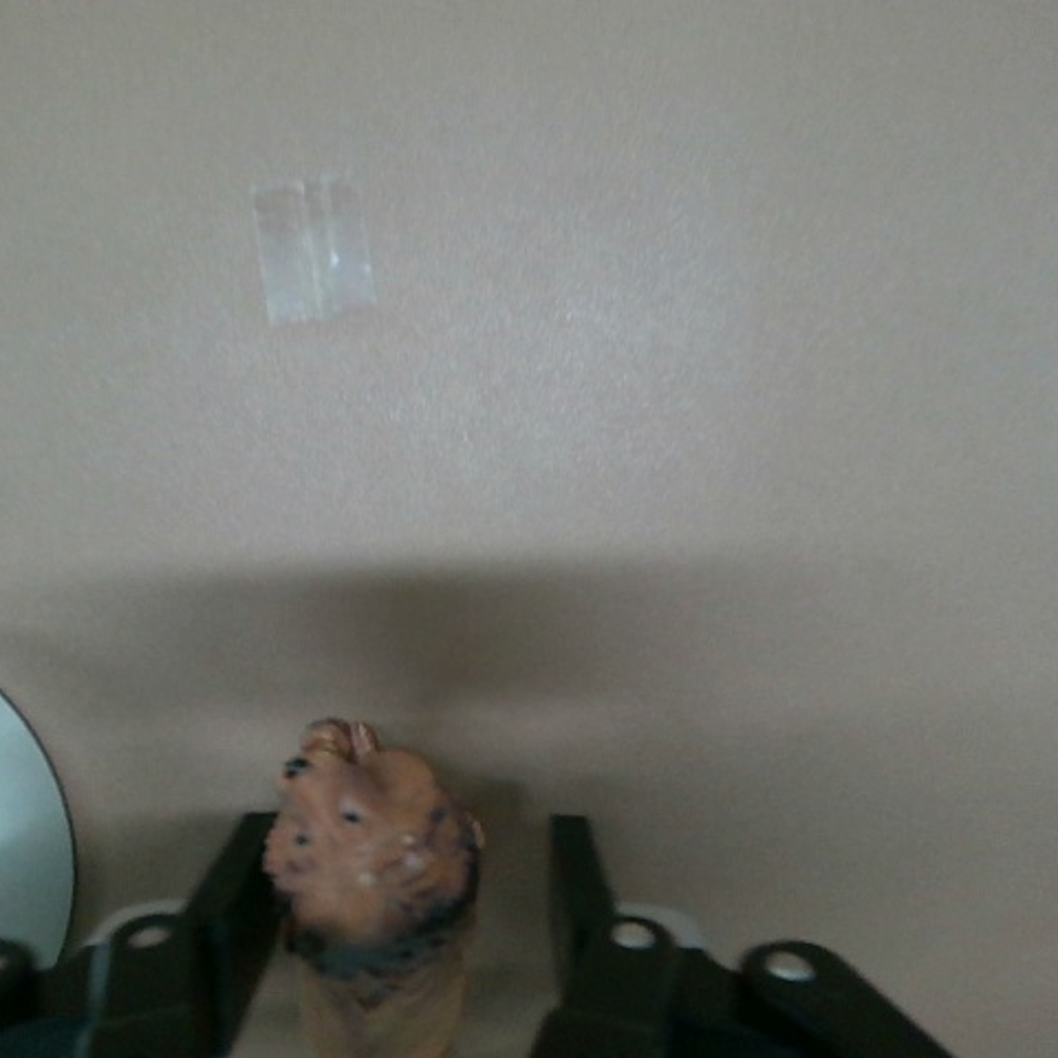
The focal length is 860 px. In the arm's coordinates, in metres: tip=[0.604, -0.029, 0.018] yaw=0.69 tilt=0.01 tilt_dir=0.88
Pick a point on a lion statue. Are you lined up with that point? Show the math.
Lion statue: pixel (375, 827)
Spot straight below the gripper: (413, 861)
Offset right in the image ≈ -0.003 m
Offset up in the image ≈ 0.025 m
Image right, in the arm's axes = (cos(yaw), sin(yaw)) = (cos(0.69), sin(0.69)) = (0.771, 0.637)
Image up, in the arm's axes = (-sin(yaw), cos(yaw)) = (-0.637, 0.771)
Move = offset right × image right + offset up × image up = -0.003 × (0.771, 0.637) + 0.025 × (-0.637, 0.771) = (-0.018, 0.017) m
New position = tip + move = (0.604, -0.029) + (-0.018, 0.017) = (0.586, -0.012) m
Distance to move = √((-0.018)² + 0.017²) = 0.025 m
Lined up (within 0.02 m)? 0.025 ≥ 0.02, so no
